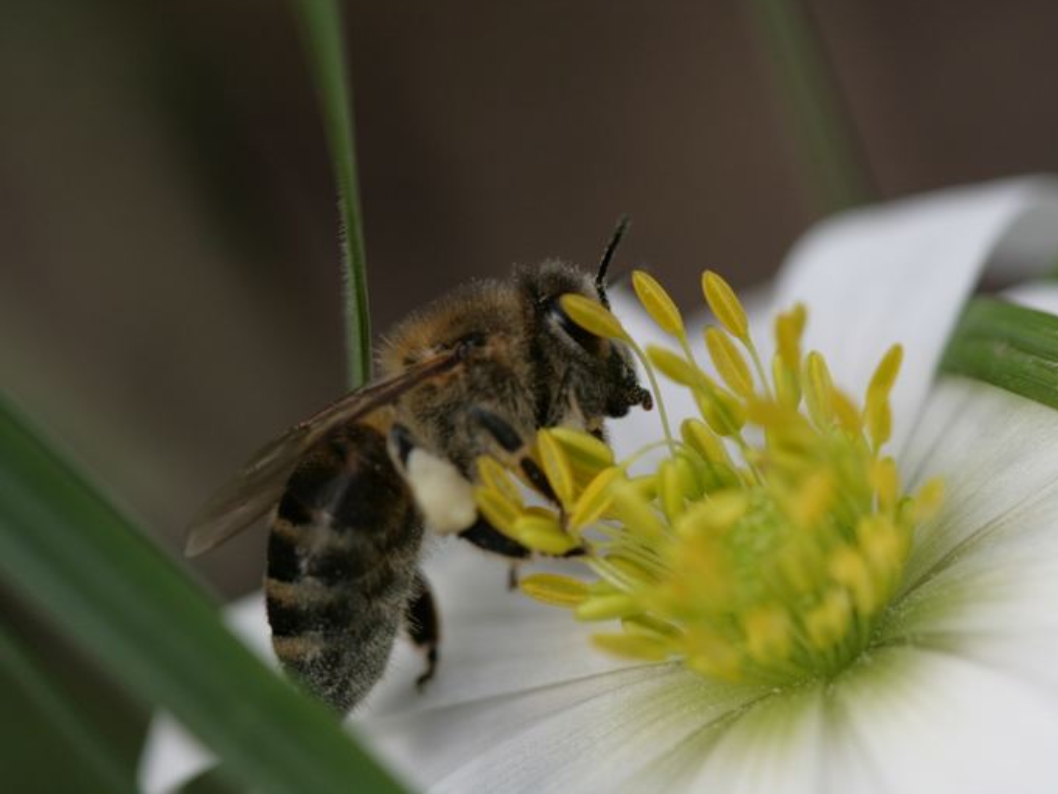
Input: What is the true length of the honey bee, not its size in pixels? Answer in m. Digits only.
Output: 0.014
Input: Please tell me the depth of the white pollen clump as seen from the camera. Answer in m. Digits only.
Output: 0.072
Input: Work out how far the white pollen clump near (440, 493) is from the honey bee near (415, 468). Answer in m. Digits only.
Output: 0.001
